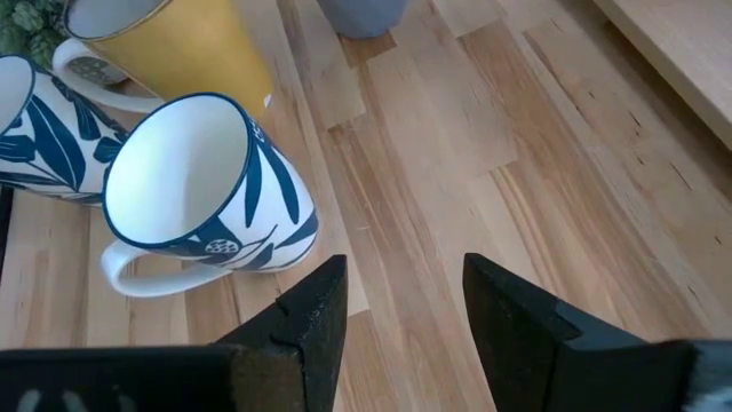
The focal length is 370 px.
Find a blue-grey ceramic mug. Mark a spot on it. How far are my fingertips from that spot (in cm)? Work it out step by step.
Where the fingertips would meet: at (409, 270), depth ≈ 10.9 cm
Blue-grey ceramic mug: at (62, 139), depth ≈ 25.0 cm
Ahead = object depth − fingertip depth = 25.0 − 10.9 = 14.1 cm
Right of the fingertips ≈ -22.2 cm
Down from the fingertips ≈ -6.5 cm
Total distance = √(ahead² + right² + down²) = √(14.1² + (-22.2)² + (-6.5)²) = 27.1 cm
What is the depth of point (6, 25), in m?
0.292
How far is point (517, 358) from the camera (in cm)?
7.4
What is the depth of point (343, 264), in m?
0.095
